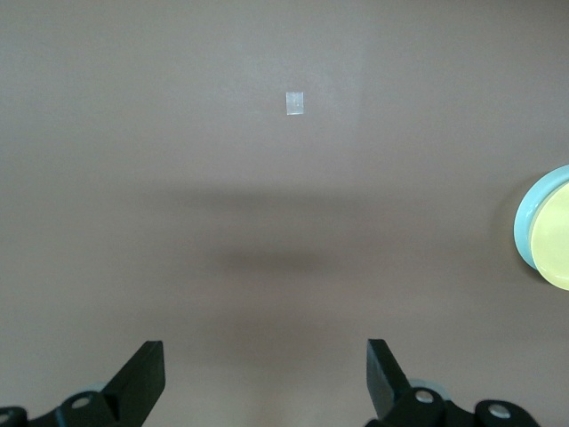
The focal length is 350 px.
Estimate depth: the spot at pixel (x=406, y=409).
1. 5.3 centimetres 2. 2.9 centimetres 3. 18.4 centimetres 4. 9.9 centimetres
4
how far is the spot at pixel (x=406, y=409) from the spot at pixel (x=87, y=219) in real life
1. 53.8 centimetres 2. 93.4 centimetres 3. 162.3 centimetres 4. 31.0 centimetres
1
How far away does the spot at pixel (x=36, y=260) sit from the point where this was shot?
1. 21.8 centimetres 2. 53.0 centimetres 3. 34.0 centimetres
2
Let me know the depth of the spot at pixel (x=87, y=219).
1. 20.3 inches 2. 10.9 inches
1
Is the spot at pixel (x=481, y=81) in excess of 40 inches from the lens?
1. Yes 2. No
2
